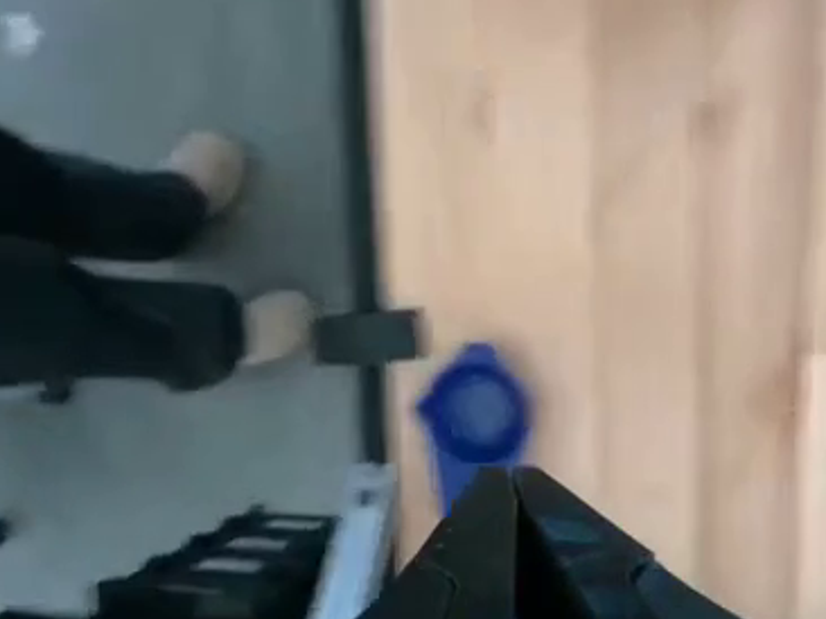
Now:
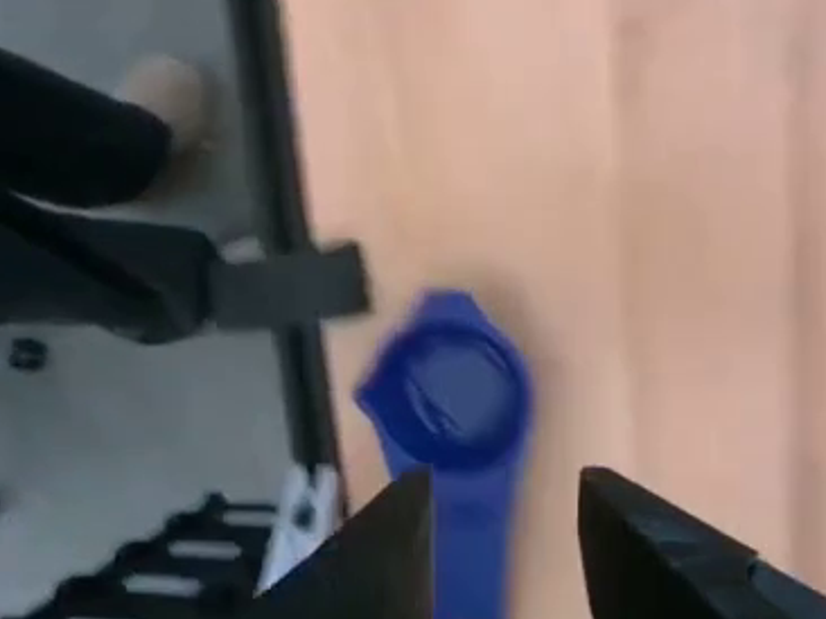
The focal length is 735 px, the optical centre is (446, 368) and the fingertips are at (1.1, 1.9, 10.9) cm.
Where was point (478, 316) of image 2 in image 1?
[495, 362]
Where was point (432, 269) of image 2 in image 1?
[470, 330]
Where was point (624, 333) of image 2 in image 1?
[592, 378]
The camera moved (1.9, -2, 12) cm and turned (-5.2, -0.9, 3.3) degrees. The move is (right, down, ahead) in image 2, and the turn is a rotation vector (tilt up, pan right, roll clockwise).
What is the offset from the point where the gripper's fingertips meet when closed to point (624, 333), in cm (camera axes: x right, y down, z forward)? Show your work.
In image 1: (592, 378)
Lens distortion: small
Corrected for the turn = (592, 378) rotated by (5.2, 0.9, -3.3) degrees = (603, 302)
Disparity in y = 302 − 333 = -31 px
Pixels from centre = 302 − 368 = -66 px
Depth = (focal length × move down − pixels from centre × move ahead) / disparity = (735 × (-2) − (-66) × 12) / (-31) = (-1470 − (-792)) / (-31) = -678 / (-31) = 21.9 cm
Right of the camera = (x − centre x) × depth / focal length = (624 − 446) × 21.9 / 735 = 5.3 cm
Down from the camera = (y − centre y) × depth / focal length = (333 − 368) × 21.9 / 735 = -1.0 cm
From the fingertips = (right, down, depth) − fingertips = (5.3, -1.0, 21.9) − (1.1, 1.9, 10.9) = (4.2, -2.9, 11.0) cm
If I closed now, would that point be between the fingertips? no
